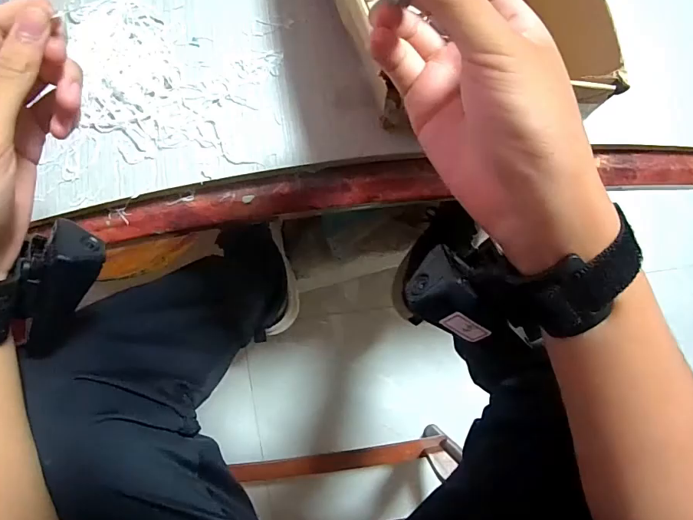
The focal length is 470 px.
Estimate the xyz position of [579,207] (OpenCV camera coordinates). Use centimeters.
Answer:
(8.8, -2.1, 16.2)

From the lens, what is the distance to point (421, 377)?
964 millimetres

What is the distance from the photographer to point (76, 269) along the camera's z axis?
21.2 cm

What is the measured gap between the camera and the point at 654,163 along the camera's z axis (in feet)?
1.289

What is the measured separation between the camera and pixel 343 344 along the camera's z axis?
971 millimetres

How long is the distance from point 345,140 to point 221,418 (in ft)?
2.216

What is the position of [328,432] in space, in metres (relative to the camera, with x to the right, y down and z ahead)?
(-0.036, 0.363, 0.952)

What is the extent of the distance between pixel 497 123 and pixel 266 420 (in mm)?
892

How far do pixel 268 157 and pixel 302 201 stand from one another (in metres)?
0.045

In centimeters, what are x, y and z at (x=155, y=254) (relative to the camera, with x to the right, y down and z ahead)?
(-35.2, -1.5, 82.7)

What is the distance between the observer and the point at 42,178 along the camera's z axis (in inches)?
12.59

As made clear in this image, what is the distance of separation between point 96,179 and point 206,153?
0.298 feet

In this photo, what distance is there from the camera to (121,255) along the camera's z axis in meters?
0.767

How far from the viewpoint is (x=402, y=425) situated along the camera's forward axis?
94.1cm

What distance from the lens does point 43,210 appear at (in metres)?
0.321

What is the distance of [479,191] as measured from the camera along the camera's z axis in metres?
0.191
